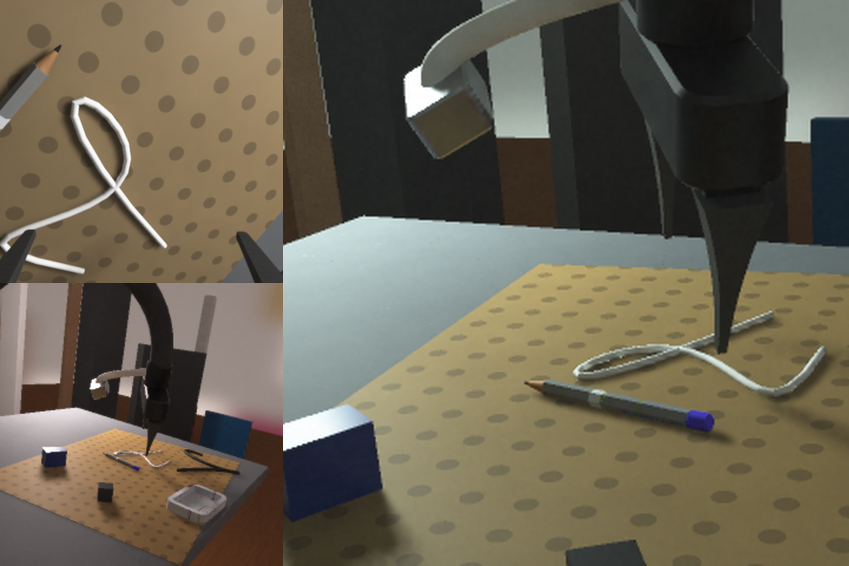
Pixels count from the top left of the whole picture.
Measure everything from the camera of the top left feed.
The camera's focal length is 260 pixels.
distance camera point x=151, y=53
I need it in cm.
12.9 cm
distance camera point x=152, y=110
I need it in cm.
14.2 cm
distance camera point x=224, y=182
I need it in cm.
18.2 cm
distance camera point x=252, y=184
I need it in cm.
19.1 cm
